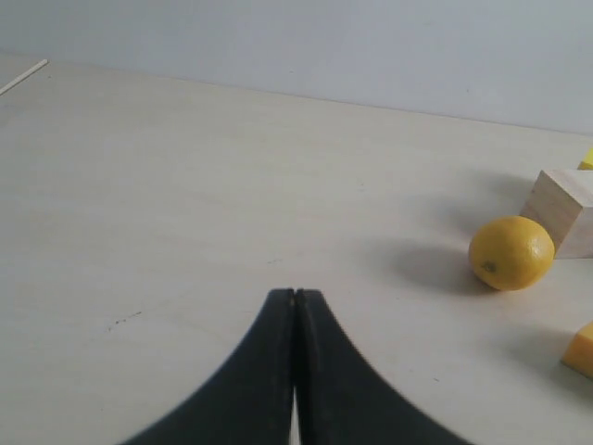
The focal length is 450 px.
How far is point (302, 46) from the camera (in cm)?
63.3
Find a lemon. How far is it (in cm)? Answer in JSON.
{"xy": [511, 249], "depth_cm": 35.4}
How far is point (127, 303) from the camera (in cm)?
33.2
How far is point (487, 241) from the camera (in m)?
0.368
